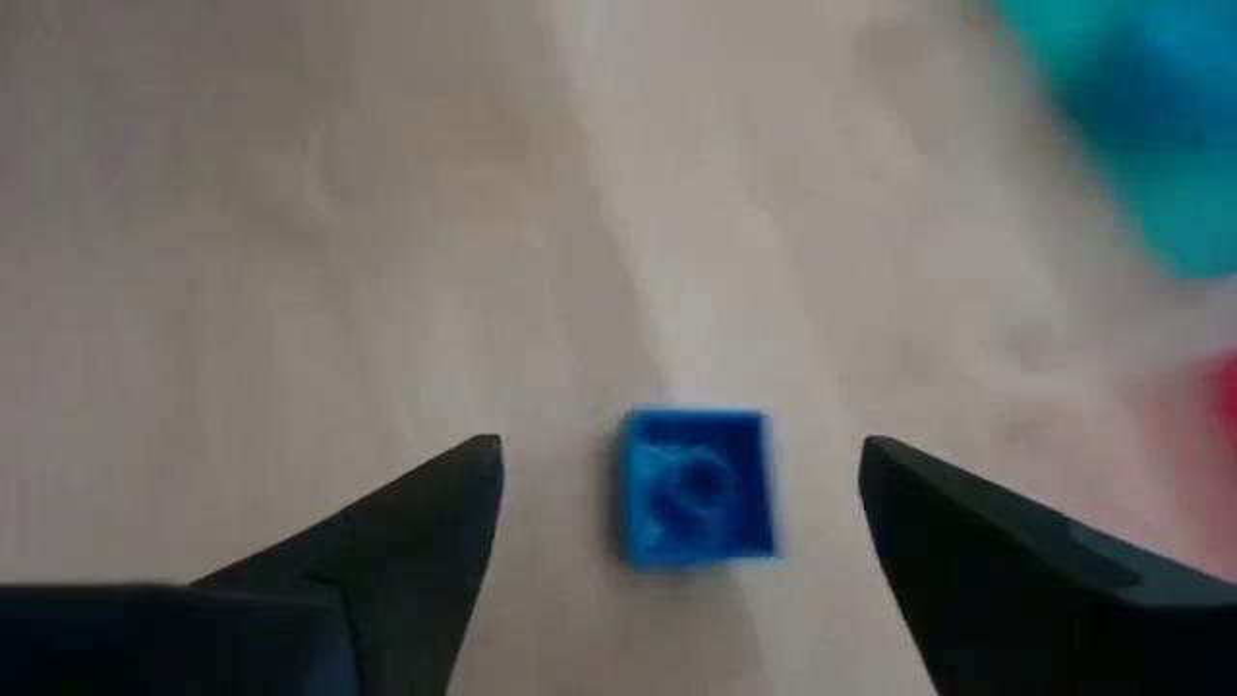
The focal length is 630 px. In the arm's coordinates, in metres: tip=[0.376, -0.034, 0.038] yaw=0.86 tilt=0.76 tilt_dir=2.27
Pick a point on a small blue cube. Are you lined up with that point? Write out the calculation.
Small blue cube: pixel (698, 486)
Spot straight below the gripper: (654, 484)
Error right in the picture ≈ 0.010 m
Error up in the picture ≈ 0.001 m
Picture right, in the arm's axes = (cos(yaw), sin(yaw)) = (cos(0.86), sin(0.86)) = (0.652, 0.758)
Picture up, in the arm's axes = (-sin(yaw), cos(yaw)) = (-0.758, 0.652)
Move = error right · picture right + error up · picture up = 0.010 · (0.652, 0.758) + 0.001 · (-0.758, 0.652) = (0.006, 0.008) m
Goal = tip + move = (0.376, -0.034) + (0.006, 0.008) = (0.382, -0.026) m
Length of the move = √(0.006² + 0.008²) = 0.010 m
Lined up (within 0.02 m)? 0.010 < 0.02, so yes
